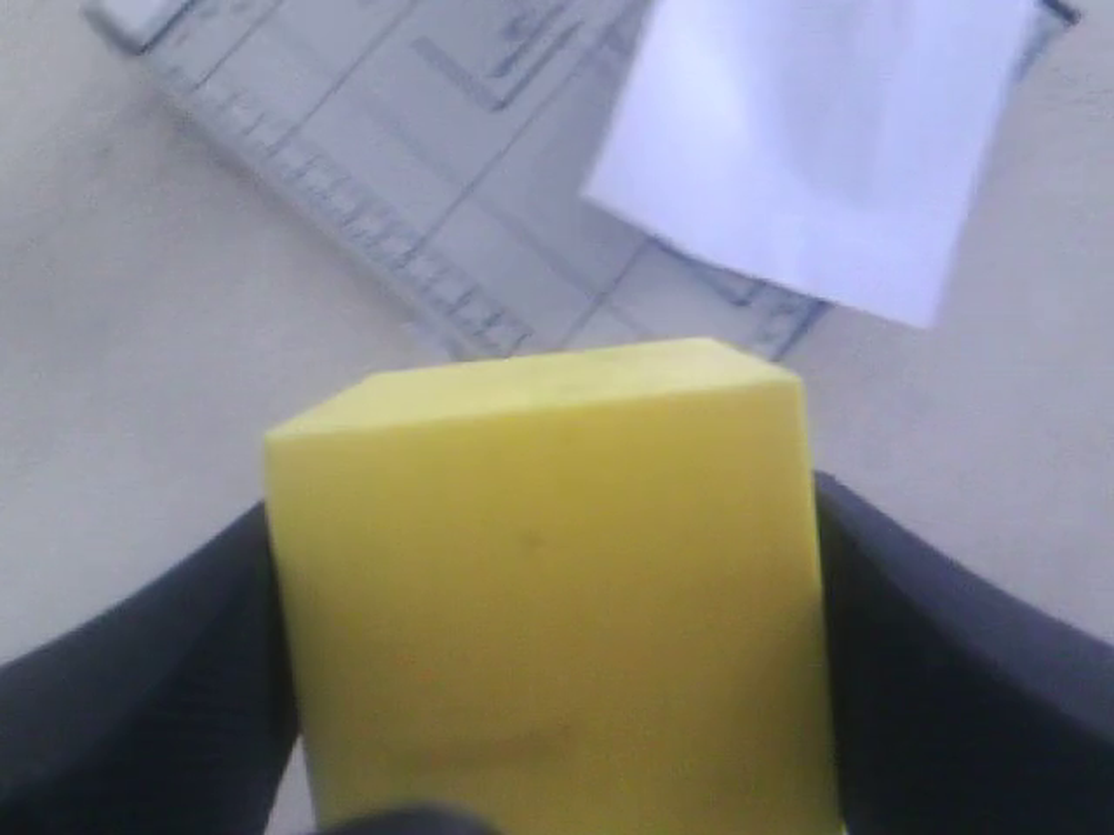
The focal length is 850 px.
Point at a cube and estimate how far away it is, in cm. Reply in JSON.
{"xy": [549, 557], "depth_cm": 9.9}
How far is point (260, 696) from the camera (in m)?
0.098
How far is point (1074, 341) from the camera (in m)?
0.273
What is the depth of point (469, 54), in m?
0.251
